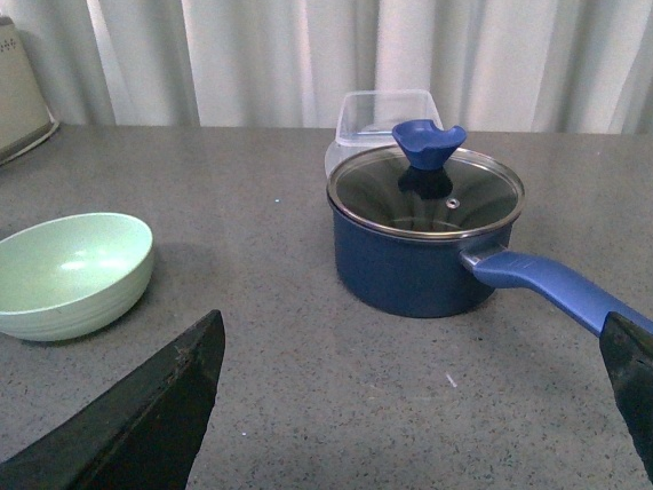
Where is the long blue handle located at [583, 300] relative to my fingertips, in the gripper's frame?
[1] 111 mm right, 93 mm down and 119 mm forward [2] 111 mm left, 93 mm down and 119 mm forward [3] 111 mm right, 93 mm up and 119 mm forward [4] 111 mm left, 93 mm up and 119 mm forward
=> 1
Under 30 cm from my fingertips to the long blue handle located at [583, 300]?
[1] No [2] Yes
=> 2
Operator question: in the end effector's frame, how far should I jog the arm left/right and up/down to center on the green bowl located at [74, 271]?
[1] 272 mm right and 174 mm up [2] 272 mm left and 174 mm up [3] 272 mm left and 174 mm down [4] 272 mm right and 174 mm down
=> 3
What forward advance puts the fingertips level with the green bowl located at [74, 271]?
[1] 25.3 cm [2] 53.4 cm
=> 1
